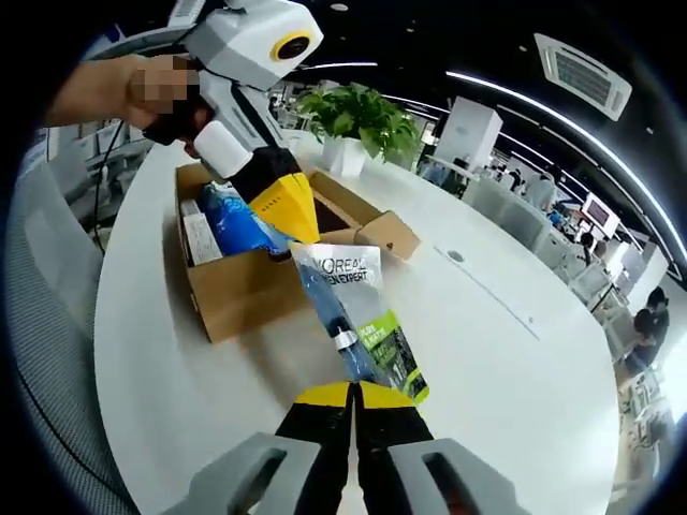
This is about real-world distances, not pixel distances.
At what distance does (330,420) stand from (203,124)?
0.147 m

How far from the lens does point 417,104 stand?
4782 millimetres

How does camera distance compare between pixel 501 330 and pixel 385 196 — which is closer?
pixel 501 330

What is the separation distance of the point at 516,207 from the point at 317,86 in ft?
21.434

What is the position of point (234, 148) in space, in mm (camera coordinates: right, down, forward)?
(-59, -63, 87)

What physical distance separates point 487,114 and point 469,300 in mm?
5720

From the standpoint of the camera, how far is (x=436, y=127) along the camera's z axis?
4804mm

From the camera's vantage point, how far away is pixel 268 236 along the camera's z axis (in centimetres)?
21.4

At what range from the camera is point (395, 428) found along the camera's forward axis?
0.211 feet

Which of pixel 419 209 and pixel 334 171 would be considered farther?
pixel 334 171

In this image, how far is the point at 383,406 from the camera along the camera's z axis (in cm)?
8.0

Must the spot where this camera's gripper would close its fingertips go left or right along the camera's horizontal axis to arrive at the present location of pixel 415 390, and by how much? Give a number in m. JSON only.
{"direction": "right", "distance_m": 0.034}

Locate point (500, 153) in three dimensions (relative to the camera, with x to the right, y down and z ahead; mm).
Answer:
(4316, -3601, 4903)

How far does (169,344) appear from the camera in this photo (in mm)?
153

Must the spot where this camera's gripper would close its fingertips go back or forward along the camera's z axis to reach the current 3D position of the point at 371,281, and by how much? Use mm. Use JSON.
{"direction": "forward", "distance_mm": 27}

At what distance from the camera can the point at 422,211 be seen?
1.975ft

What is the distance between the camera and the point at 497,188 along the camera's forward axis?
86.1 centimetres

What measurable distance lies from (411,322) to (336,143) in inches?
22.44

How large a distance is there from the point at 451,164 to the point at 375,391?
13.330 feet

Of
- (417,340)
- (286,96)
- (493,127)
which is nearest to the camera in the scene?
(417,340)

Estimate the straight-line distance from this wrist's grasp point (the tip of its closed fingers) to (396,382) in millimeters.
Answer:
22

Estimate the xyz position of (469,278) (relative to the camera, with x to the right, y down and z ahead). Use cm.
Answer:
(21.9, 0.4, 39.0)

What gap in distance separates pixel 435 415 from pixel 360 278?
0.152 m

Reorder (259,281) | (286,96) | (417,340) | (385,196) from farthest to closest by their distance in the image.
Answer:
(286,96) > (385,196) > (417,340) > (259,281)

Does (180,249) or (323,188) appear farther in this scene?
(323,188)

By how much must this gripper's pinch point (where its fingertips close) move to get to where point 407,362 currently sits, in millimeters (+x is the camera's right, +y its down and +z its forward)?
(26, 4, 18)

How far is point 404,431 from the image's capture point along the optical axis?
0.062 m
